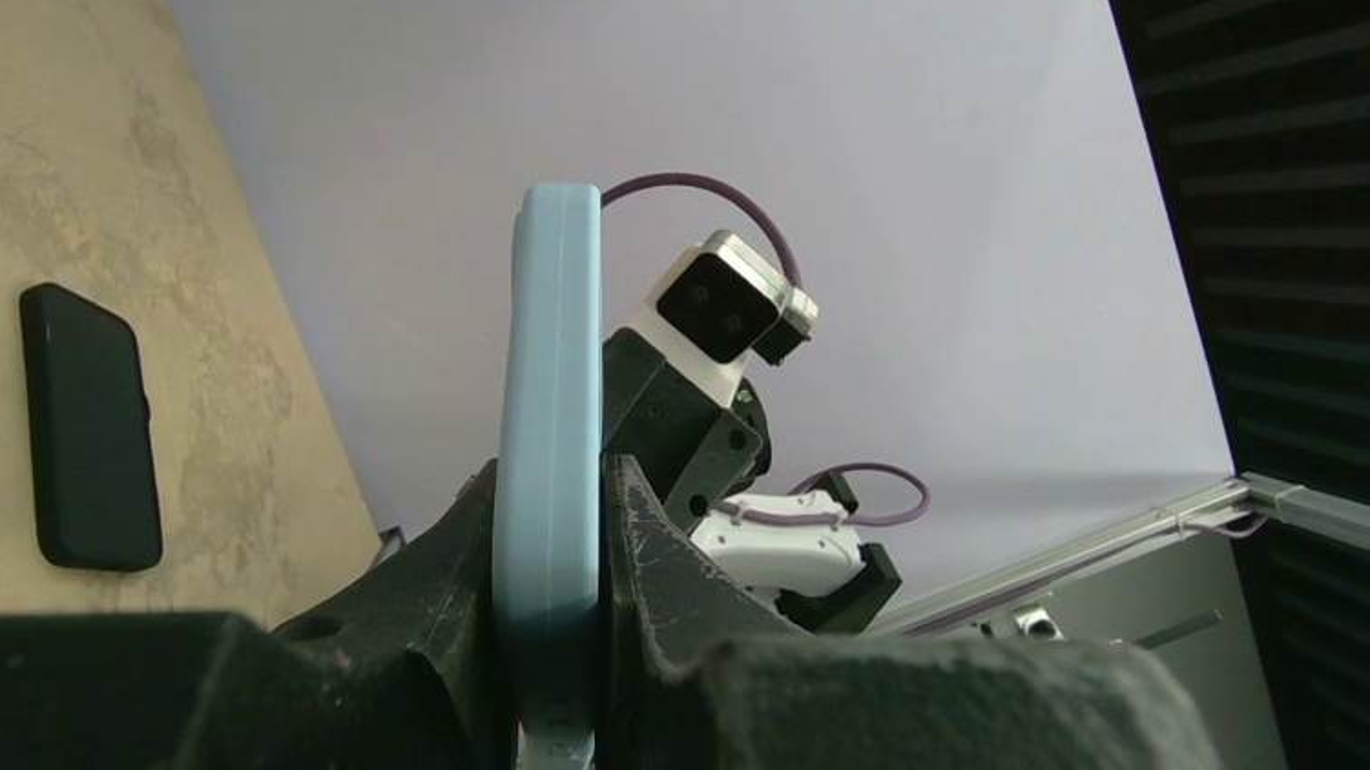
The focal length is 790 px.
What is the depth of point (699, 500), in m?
0.302
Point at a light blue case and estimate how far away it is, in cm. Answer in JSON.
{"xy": [550, 418], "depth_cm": 9.8}
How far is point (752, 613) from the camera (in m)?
0.075
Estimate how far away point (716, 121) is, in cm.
81.3
